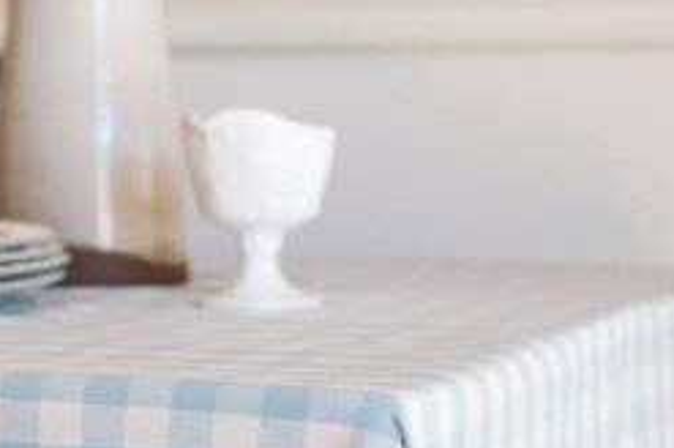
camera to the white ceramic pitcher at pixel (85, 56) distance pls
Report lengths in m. 2.052 m
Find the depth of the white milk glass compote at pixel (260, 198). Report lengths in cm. 184.7 cm
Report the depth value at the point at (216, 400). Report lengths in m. 1.575 m
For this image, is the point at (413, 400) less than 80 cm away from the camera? no
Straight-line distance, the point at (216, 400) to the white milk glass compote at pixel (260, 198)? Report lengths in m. 0.298 m
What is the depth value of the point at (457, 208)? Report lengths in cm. 251.8 cm
